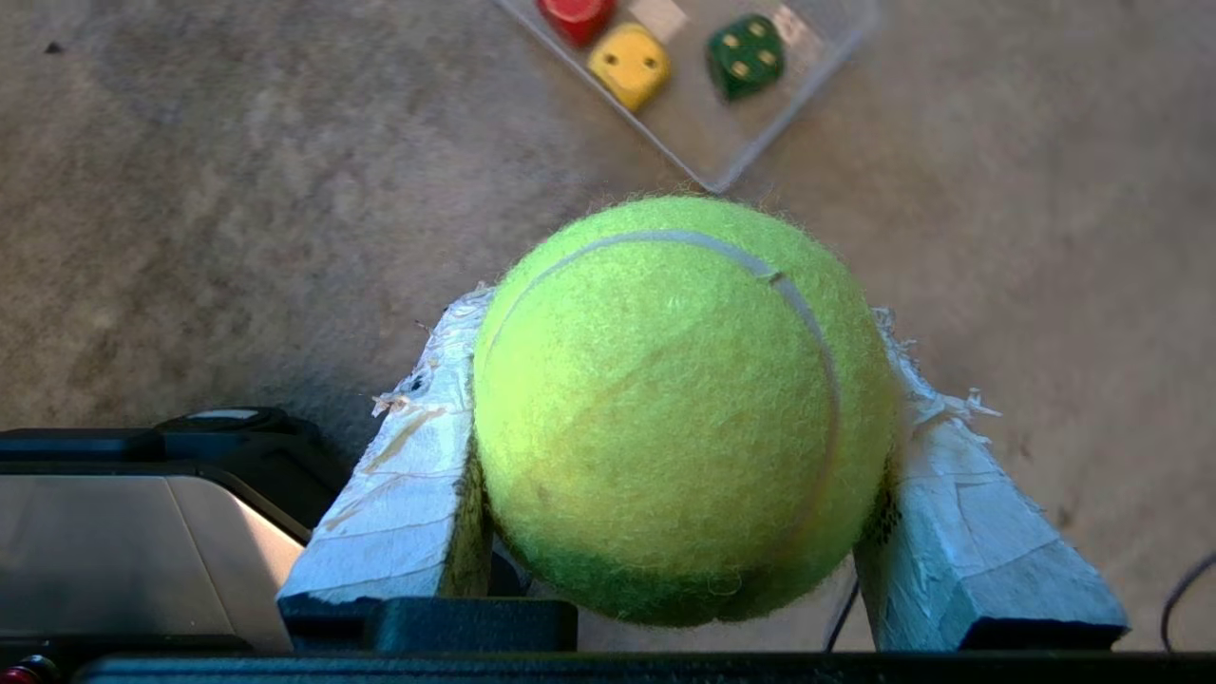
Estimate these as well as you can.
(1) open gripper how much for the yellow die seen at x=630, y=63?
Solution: 5.7 centimetres
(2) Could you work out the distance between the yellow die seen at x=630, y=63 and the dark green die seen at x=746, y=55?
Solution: 8.9 centimetres
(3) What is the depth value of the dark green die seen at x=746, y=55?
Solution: 46.4 centimetres
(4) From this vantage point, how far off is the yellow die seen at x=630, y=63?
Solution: 46.8 centimetres
